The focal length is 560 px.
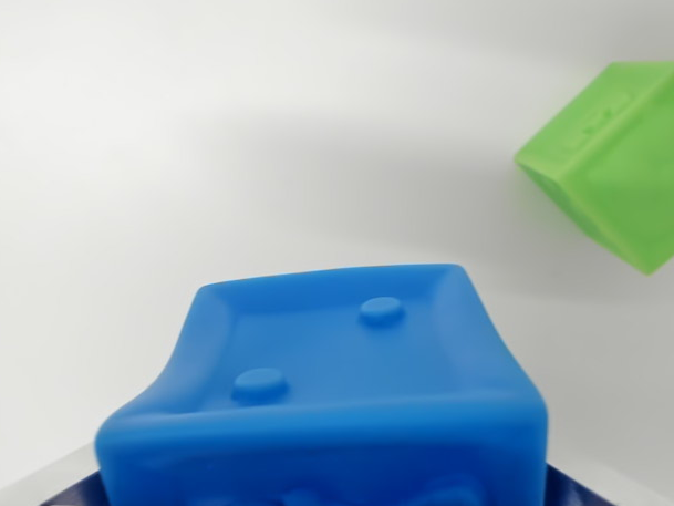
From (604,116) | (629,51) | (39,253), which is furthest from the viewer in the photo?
(39,253)

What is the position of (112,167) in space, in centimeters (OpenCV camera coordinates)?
(-9.9, -3.8, 25.0)

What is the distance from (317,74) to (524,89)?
8.8 centimetres

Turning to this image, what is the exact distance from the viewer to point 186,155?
0.25 m

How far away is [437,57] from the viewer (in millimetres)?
234

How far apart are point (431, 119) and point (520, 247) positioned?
0.236 feet

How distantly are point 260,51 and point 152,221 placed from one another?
9.0cm

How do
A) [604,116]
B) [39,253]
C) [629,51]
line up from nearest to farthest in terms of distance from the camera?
[604,116] < [629,51] < [39,253]

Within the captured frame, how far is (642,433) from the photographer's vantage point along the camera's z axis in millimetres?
282

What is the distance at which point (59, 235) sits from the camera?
0.849 ft

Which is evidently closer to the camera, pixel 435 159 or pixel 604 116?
pixel 604 116

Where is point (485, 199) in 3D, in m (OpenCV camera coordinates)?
(0.067, -0.024, 0.251)

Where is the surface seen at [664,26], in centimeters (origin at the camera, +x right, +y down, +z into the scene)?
(13.4, -9.3, 22.9)

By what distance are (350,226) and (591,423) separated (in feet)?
0.52

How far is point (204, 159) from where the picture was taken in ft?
0.81

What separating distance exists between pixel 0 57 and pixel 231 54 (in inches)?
3.80

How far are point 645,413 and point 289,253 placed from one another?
194 mm

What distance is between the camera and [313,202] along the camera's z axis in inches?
9.93

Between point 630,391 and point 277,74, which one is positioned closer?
point 277,74

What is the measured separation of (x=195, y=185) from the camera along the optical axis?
0.25 metres

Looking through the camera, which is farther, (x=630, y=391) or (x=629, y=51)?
(x=630, y=391)

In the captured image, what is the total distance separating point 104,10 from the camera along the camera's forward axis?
23.2 centimetres

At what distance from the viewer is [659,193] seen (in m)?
0.20
